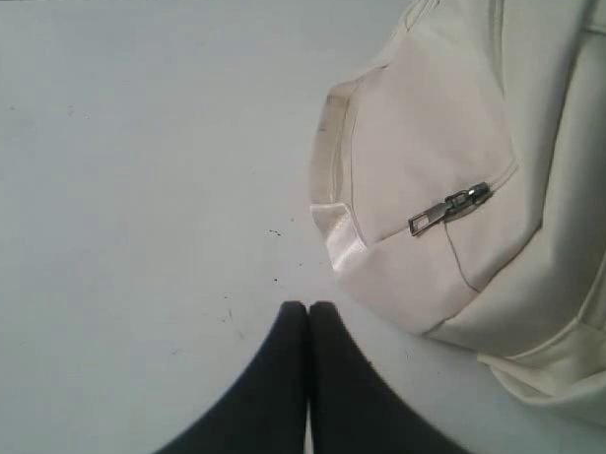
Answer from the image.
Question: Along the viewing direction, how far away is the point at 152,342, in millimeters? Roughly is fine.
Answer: 270

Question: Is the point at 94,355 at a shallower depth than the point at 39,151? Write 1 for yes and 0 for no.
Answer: 1

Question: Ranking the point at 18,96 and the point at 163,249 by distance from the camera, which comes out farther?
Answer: point at 18,96

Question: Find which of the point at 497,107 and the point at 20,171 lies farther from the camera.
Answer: point at 20,171

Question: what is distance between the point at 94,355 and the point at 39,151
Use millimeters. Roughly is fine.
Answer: 216

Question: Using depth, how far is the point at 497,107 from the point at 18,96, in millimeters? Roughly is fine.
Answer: 454

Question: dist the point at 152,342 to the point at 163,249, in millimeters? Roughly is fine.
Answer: 68

